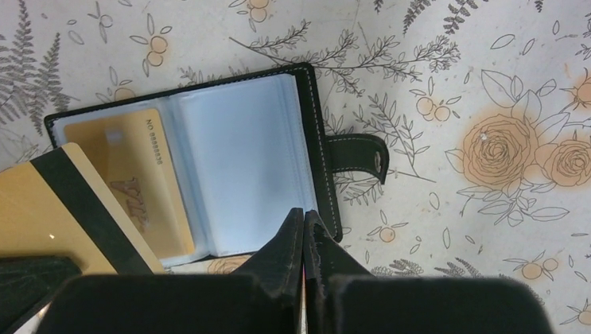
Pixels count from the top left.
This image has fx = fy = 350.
Is point (275, 247) further away from the camera than point (134, 87)? no
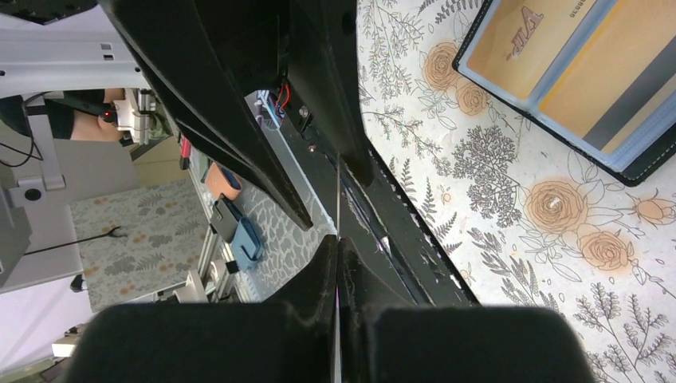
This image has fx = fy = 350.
Is point (108, 80) further away from the camera than point (53, 218)? no
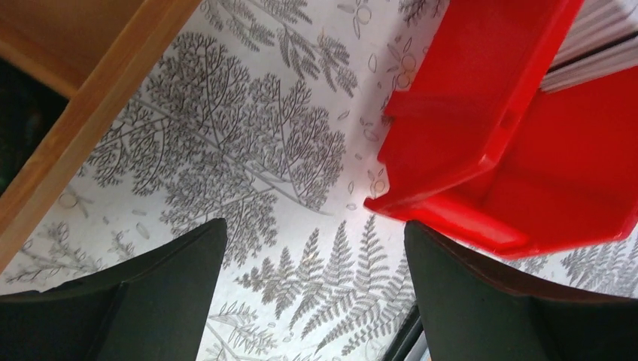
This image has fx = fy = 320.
Is point (527, 88) further away from the camera than point (486, 174)? no
